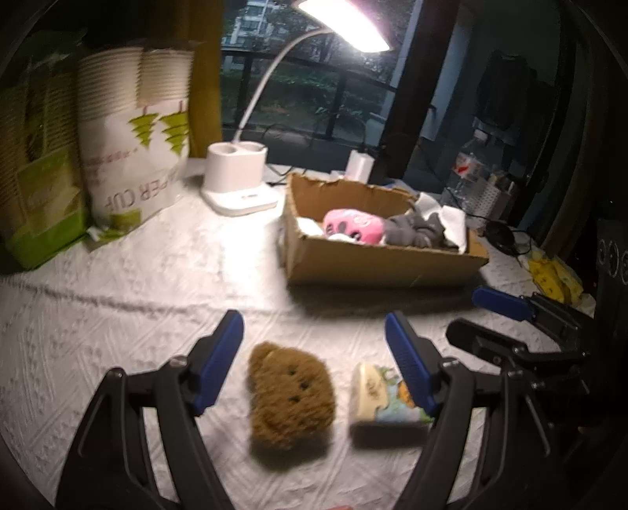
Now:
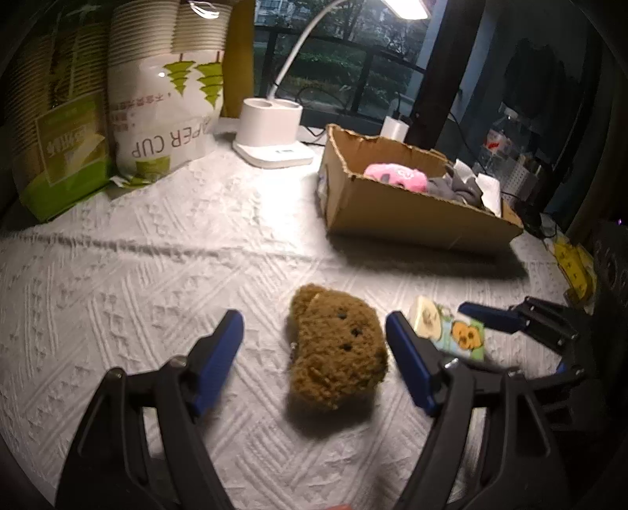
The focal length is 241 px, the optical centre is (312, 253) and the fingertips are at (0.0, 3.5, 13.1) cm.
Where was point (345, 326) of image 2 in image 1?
[293, 382]
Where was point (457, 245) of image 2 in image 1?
[420, 282]
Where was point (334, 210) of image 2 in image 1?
[291, 263]
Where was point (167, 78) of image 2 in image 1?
[133, 133]
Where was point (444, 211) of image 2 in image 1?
[400, 257]
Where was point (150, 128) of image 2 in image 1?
[120, 183]
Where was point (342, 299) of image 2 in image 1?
[292, 357]
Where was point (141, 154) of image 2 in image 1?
[114, 207]
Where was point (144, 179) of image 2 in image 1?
[118, 231]
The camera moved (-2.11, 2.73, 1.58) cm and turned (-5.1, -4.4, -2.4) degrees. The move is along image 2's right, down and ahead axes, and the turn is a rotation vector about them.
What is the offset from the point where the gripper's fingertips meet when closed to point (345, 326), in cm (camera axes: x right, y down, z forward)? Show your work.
In image 1: (293, 382)
Lens distortion: too large to triangulate
Estimated depth ≈ 12.2 cm
Right of the camera ≈ 1.7 cm
Down from the camera ≈ 3.9 cm
From the fingertips = (right, down, depth) - fingertips = (1.7, 3.9, 12.2) - (0.0, 3.5, 13.1) = (1.7, 0.4, -0.9) cm
If I closed now, would that point be between the fingertips? yes
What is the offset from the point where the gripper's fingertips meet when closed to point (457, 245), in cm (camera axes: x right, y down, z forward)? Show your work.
In image 1: (420, 282)
Lens distortion: too large to triangulate
Estimated depth ≈ 24.1 cm
Right of the camera ≈ 16.8 cm
Down from the camera ≈ -0.9 cm
From the fingertips = (right, down, depth) - fingertips = (16.8, -0.9, 24.1) - (0.0, 3.5, 13.1) = (16.8, -4.4, 11.0) cm
If I closed now, would that point be between the fingertips? no
